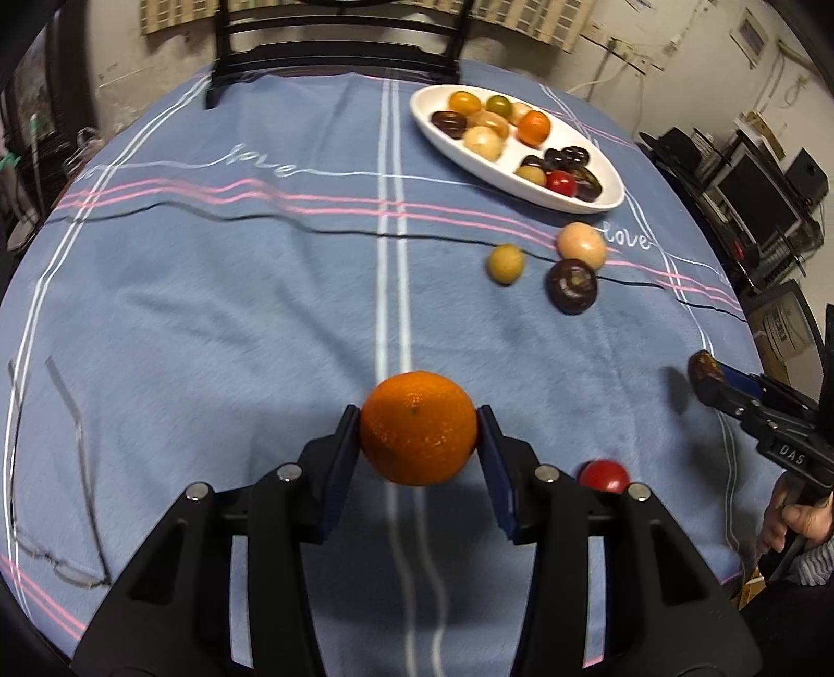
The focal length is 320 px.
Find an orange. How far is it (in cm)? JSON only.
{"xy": [418, 427], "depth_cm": 10.3}
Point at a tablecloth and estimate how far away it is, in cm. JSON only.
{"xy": [209, 313], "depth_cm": 15.1}
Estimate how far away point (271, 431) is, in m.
0.137
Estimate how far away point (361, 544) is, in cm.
11.8
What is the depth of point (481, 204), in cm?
25.1
